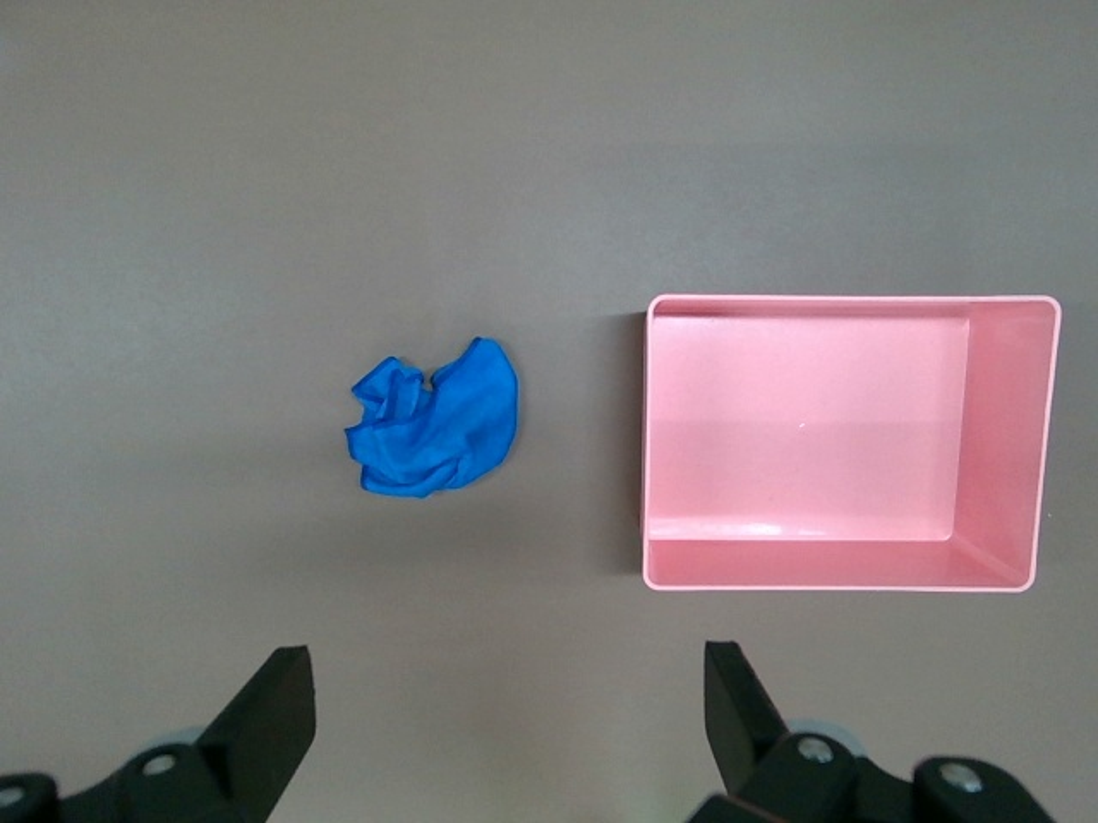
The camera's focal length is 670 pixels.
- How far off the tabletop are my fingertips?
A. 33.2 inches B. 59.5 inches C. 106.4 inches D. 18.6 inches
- D.
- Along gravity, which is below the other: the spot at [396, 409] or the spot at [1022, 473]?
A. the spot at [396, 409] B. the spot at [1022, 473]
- A.
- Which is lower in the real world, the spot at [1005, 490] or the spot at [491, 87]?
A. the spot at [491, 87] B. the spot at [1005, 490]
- A.
